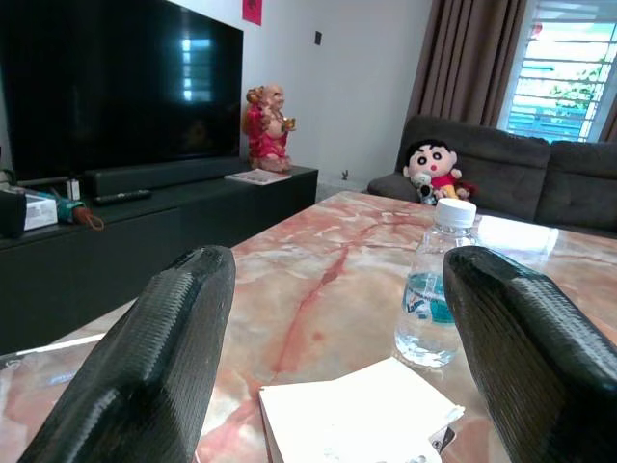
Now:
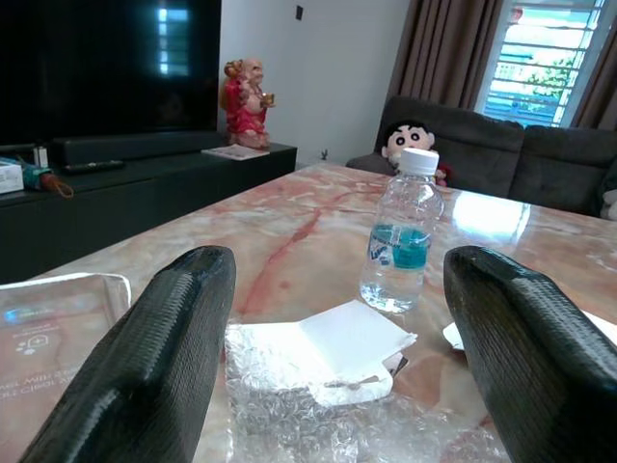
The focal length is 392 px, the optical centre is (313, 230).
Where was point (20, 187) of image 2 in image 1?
[54, 221]
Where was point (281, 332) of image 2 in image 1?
[319, 395]
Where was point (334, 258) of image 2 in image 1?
[365, 302]
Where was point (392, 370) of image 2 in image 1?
[438, 444]
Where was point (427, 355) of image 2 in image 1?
[471, 419]
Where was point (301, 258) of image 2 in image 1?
[332, 303]
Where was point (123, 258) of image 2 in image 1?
hidden
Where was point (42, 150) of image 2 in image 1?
[75, 183]
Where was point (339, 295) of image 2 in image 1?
[374, 347]
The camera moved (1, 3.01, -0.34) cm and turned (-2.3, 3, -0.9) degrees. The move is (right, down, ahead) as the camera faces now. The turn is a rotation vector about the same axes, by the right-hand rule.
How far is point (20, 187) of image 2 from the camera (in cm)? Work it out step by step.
Match in image 1: (54, 221)
Lens distortion: small
Without the rotation = (54, 221) rotated by (2.3, -3, 0.9) degrees = (23, 200)
Shift in y = 200 - 187 = 13 px
Pixels from centre = 200 - 230 = -30 px
Depth = (focal length · move down - pixels from centre · move ahead) / shift = (392 · 3.01 - (-30) · (-0.34)) / 13 = (1179.92 - 10.2) / 13 = 1169.72 / 13 = 90.0 cm
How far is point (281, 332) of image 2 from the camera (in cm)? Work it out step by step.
Match in image 1: (319, 395)
Lens distortion: small
Without the rotation = (319, 395) rotated by (2.3, -3, 0.9) degrees = (296, 377)
Shift in y = 377 - 332 = 45 px
Pixels from centre = 377 - 230 = 147 px
Depth = (focal length · move down - pixels from centre · move ahead) / shift = (392 · 3.01 - 147 · (-0.34)) / 45 = (1179.92 - (-49.98)) / 45 = 1229.9 / 45 = 27.3 cm
